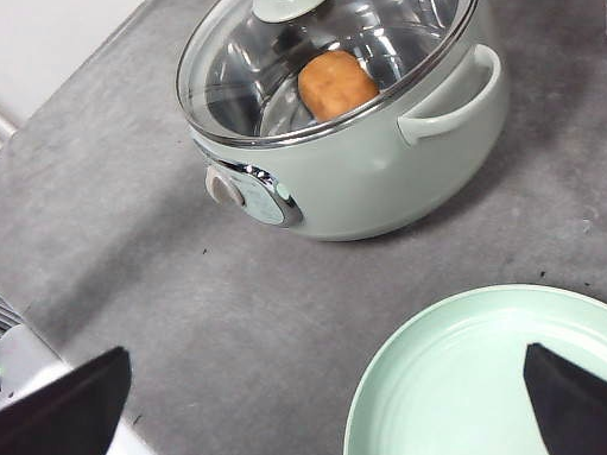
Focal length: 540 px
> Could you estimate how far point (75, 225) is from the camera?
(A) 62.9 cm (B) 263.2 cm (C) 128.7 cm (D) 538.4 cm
A
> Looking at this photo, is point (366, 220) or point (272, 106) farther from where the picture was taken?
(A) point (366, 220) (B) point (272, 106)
B
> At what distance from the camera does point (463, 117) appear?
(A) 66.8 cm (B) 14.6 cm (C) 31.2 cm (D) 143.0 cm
C
